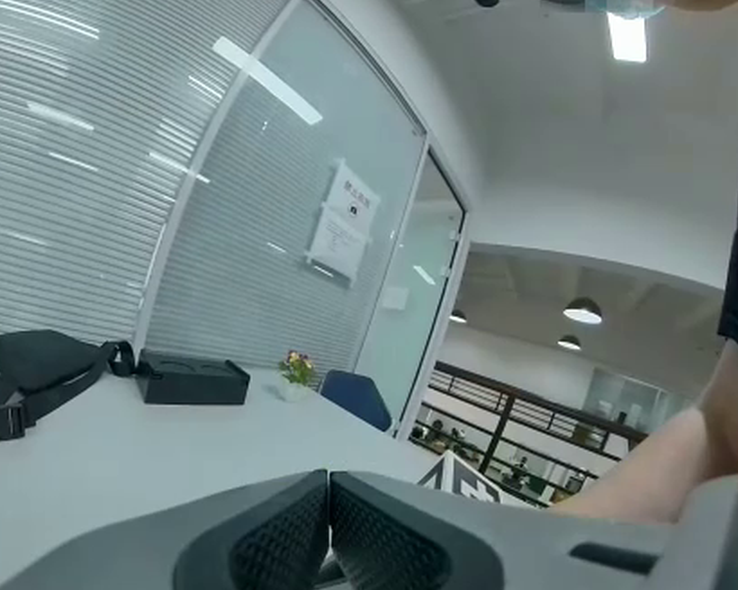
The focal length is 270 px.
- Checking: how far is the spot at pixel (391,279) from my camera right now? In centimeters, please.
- 159.1 cm.
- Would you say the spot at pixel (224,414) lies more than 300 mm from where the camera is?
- Yes.
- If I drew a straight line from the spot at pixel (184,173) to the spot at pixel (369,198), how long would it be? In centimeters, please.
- 84.6 cm.
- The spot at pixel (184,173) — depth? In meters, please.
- 0.683 m.
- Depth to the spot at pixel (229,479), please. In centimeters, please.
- 30.2 cm.
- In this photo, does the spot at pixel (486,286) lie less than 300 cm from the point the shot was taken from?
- No.
